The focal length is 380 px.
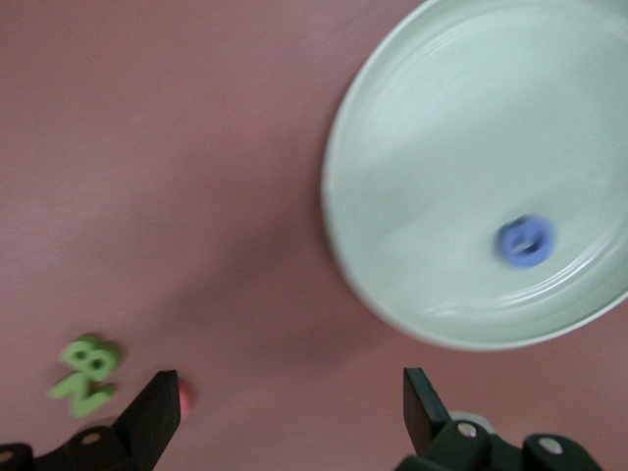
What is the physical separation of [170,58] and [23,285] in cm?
17.1

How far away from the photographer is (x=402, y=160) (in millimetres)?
212

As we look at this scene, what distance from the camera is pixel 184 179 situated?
0.713 feet

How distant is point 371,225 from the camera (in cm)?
21.9

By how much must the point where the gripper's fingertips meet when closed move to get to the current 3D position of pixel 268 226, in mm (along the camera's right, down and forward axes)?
(-18, -66, 63)

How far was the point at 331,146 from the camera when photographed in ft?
0.61

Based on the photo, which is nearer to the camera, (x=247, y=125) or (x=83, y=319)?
(x=247, y=125)

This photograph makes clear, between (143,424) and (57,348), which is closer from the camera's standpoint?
(143,424)

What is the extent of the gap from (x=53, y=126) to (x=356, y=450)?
29.3cm

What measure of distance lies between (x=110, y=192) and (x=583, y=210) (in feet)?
0.91

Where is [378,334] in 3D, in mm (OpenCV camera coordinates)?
(41, 64, 251)

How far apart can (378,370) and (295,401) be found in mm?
63

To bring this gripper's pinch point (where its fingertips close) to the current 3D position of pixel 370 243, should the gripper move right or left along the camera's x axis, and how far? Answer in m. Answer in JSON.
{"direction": "right", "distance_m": 0.042}

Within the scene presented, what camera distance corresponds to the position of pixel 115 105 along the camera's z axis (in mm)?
204

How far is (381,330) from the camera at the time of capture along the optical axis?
9.86 inches

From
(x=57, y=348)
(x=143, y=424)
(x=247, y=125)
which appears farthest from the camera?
(x=57, y=348)

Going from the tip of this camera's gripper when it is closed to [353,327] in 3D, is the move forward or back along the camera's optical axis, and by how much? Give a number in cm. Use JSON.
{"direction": "forward", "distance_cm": 8.6}

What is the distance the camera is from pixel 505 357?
258 mm

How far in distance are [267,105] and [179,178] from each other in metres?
0.07

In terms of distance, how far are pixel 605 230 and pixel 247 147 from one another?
0.21 meters

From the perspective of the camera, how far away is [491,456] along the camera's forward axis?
9.6cm

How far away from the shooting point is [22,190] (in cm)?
21.9

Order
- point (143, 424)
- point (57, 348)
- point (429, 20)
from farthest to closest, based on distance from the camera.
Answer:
point (57, 348)
point (429, 20)
point (143, 424)

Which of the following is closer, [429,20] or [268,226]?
[429,20]

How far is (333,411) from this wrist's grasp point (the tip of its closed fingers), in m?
0.13

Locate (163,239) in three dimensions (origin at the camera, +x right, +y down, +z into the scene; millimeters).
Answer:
(-93, 2, 229)

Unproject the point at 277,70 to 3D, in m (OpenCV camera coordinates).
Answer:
(-0.021, -0.088, 0.199)
